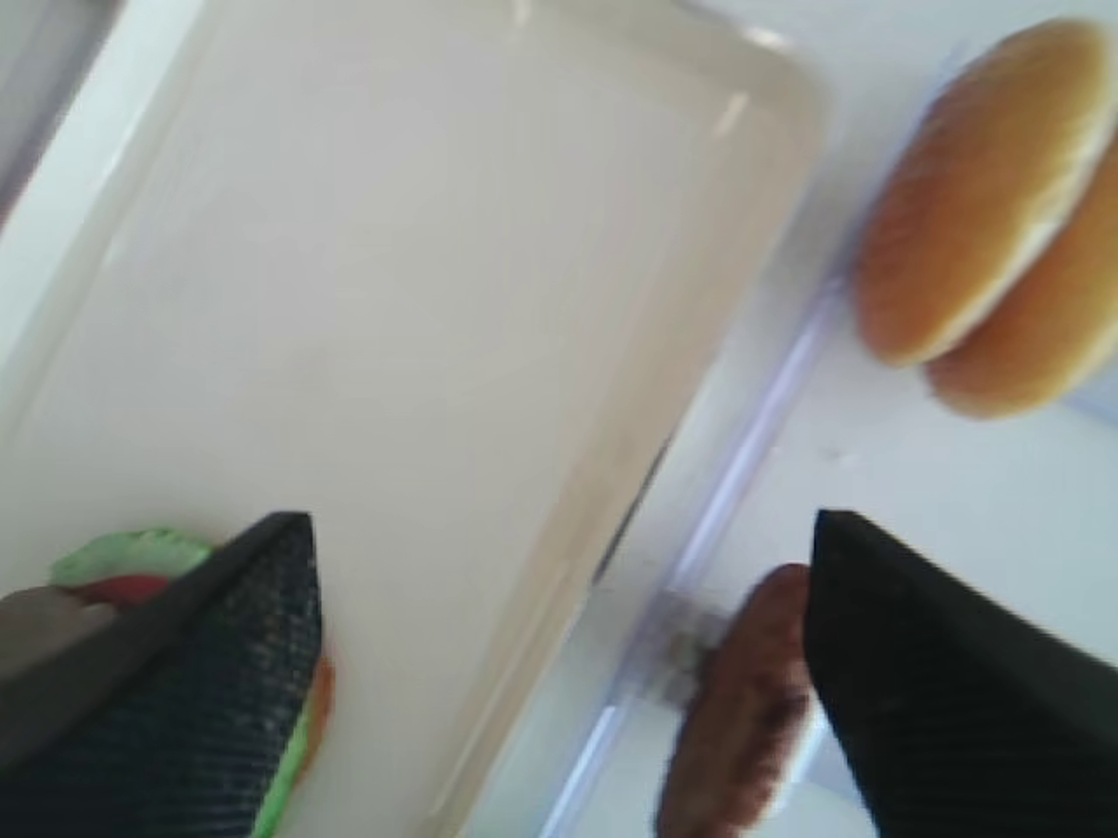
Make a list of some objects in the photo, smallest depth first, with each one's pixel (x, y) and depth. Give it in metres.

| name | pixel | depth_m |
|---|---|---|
| bread bun | [996, 166] | 0.190 |
| bread bun | [739, 737] | 0.204 |
| bread bun | [1057, 325] | 0.207 |
| bread bun | [37, 624] | 0.270 |
| red tomato slice | [126, 590] | 0.284 |
| beige tray | [442, 283] | 0.311 |

